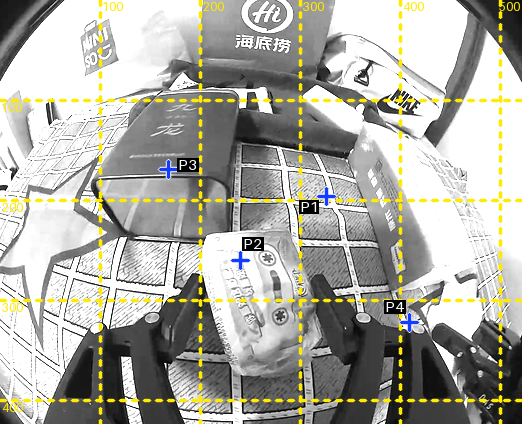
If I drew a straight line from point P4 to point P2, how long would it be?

147 mm.

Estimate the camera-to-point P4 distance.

112 mm.

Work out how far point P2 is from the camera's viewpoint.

97 mm.

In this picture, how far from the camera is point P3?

85 mm.

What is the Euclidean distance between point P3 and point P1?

139 mm.

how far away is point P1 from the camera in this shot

179 mm.

